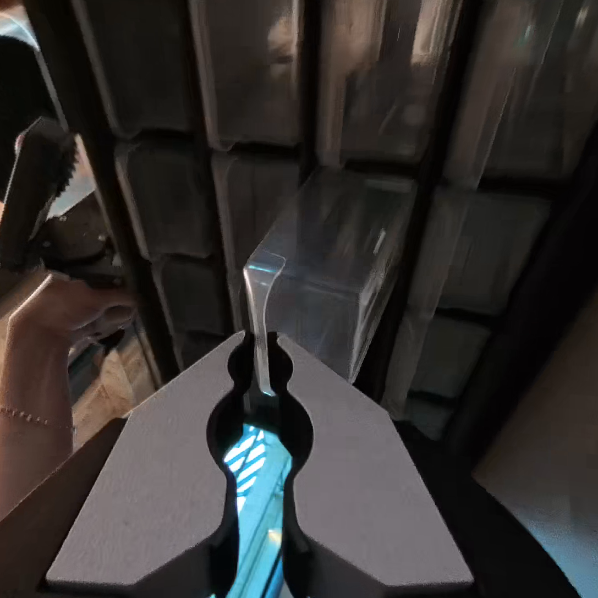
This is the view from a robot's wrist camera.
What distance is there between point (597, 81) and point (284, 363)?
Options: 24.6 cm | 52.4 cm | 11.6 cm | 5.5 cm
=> 11.6 cm
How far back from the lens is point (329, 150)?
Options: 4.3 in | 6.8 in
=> 6.8 in
